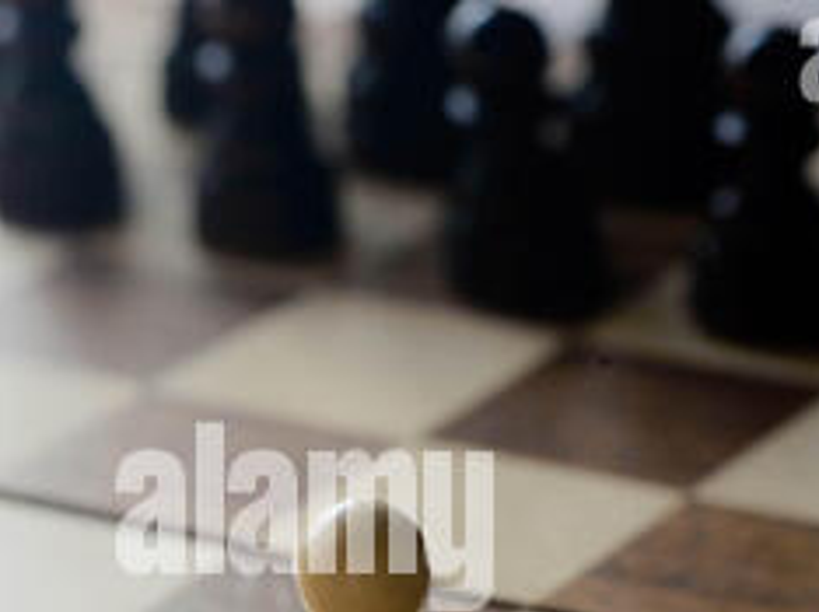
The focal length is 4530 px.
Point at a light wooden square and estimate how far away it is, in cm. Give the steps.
Pixel: (362, 365)
Edge pixels: (173, 372), (551, 351)
Span in pixels = sqrt((551 - 173)**2 + (372 - 351)**2) = 379 px
Actual span ~ 4.9 cm
Depth = focal length * actual span / span in pixels = 4530 * 4.9 / 379 = 58.6 cm
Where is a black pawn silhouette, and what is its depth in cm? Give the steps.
Pixel: (771, 215)
Edge pixels: (764, 29), (775, 344)
Span in pixels = sqrt((775 - 764)**2 + (344 - 29)**2) = 315 px
Actual span ~ 4.1 cm
Depth = focal length * actual span / span in pixels = 4530 * 4.1 / 315 = 59.0 cm
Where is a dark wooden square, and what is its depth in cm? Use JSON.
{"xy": [764, 585], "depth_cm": 51.6}
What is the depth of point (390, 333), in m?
0.60
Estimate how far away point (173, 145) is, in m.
0.68
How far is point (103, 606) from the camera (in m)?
0.51
